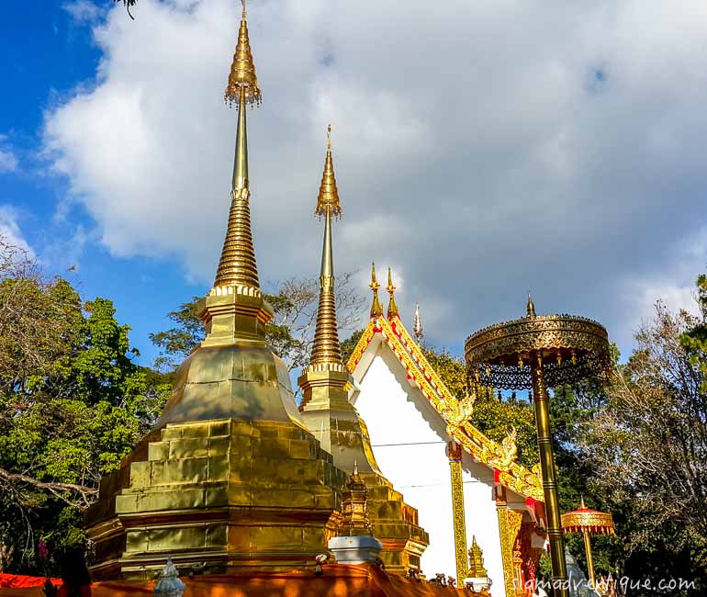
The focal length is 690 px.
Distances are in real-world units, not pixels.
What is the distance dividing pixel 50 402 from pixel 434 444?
8.70 metres

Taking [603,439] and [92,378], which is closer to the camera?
[92,378]

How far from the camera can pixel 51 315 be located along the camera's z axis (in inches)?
639

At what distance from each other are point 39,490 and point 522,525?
11.2 m

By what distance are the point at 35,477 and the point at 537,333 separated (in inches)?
505

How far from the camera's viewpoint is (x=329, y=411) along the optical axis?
12180 millimetres

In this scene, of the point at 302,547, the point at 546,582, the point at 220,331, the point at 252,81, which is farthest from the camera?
the point at 546,582

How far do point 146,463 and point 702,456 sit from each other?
18439mm

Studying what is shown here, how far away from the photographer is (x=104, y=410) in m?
17.2

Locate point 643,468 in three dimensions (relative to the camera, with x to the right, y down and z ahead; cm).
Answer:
(922, 542, 2211)

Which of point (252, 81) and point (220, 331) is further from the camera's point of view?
point (252, 81)

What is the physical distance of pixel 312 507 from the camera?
7637mm

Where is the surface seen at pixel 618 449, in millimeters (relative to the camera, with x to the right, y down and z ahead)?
(8900, 5075, 23344)

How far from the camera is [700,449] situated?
21.0 m

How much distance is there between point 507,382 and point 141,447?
17.5ft

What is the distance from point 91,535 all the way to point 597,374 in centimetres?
737

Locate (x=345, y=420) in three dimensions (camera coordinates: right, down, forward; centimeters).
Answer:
(-14, 214, 1220)

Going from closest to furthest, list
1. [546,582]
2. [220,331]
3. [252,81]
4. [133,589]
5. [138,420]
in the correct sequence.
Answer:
[133,589] → [220,331] → [252,81] → [546,582] → [138,420]

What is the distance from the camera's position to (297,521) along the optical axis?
301 inches

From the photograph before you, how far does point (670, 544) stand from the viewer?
76.9 feet

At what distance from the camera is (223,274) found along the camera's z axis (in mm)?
9742

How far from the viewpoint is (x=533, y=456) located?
87.7 feet

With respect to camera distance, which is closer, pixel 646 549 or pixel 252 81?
pixel 252 81
